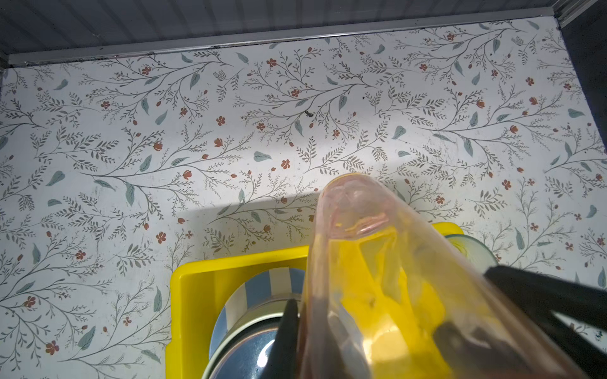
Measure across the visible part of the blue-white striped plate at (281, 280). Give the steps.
Real span ~ 13.8 cm
Edge pixels: (213, 331), (299, 269)
Span in pixels = sqrt((299 - 213)**2 + (331 - 269)**2) = 106 px
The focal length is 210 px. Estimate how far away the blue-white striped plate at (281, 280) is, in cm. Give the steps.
Depth = focal length * real span / span in pixels = 210 * 13.8 / 106 = 27.3 cm
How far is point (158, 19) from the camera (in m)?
0.40
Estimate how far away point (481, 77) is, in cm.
42.0
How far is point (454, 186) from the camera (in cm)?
38.0
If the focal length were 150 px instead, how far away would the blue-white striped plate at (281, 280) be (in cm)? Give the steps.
Depth = focal length * real span / span in pixels = 150 * 13.8 / 106 = 19.5 cm
